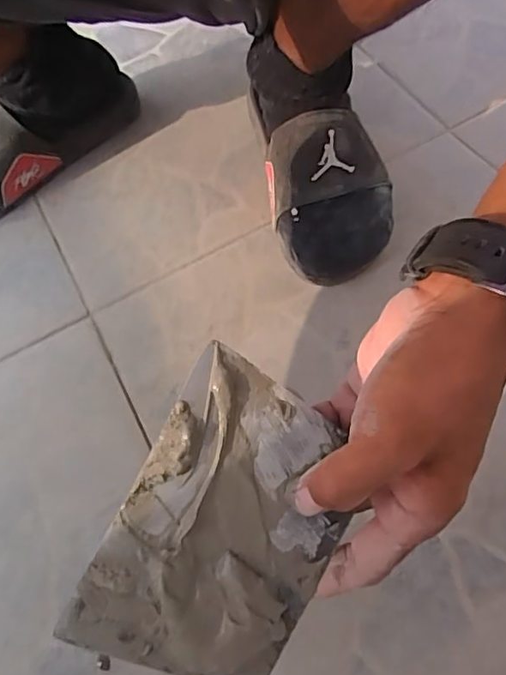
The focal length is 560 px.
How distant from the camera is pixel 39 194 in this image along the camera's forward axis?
0.587m

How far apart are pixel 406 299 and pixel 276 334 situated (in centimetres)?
23.6

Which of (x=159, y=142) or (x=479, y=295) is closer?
(x=479, y=295)

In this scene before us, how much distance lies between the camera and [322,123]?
1.530ft

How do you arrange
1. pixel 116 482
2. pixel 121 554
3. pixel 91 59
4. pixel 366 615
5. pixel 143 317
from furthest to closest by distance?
pixel 91 59, pixel 143 317, pixel 116 482, pixel 366 615, pixel 121 554

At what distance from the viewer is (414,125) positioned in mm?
557

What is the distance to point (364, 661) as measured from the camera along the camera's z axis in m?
0.350

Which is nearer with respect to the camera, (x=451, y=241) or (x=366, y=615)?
(x=451, y=241)

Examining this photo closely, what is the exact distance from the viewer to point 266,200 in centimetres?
54.1

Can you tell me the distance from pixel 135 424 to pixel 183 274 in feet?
0.488

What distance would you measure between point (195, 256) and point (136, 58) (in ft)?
0.982

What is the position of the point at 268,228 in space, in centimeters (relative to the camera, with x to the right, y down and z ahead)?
(1.4, -10.3, 52.8)

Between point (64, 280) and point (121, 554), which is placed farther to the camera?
point (64, 280)

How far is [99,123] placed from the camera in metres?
0.597

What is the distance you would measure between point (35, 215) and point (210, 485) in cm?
43.1

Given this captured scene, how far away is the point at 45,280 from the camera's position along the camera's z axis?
54.3cm

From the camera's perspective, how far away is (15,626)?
1.279ft

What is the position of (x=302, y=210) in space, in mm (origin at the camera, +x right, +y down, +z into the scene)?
(42, -108, 474)

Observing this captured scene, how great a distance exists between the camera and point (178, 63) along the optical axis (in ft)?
2.093

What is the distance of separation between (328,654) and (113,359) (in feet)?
0.927

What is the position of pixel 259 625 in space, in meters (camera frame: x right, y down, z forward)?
(0.003, 0.121, 0.237)

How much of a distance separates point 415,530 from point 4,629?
1.021ft

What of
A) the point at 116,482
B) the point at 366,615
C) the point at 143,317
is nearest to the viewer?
the point at 366,615
